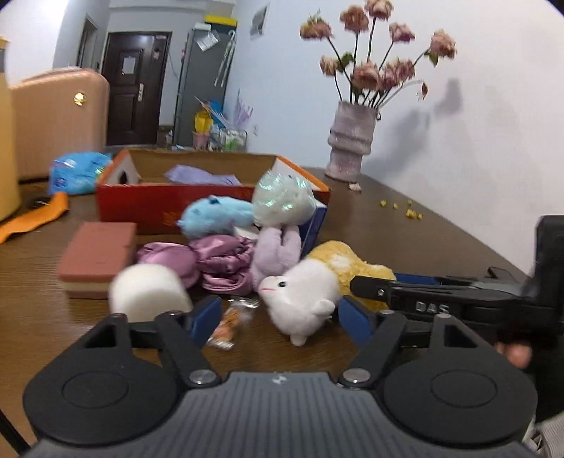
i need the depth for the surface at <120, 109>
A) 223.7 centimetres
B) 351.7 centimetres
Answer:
B) 351.7 centimetres
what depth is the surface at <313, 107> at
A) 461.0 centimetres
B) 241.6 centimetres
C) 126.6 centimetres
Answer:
C) 126.6 centimetres
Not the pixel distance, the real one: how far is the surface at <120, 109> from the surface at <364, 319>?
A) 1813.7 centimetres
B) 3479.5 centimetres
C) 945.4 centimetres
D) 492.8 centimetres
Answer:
D) 492.8 centimetres
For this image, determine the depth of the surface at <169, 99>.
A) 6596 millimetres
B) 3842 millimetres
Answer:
B) 3842 millimetres
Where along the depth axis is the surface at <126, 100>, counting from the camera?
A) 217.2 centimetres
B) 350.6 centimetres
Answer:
B) 350.6 centimetres
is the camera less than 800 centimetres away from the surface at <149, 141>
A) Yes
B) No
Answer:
A) Yes
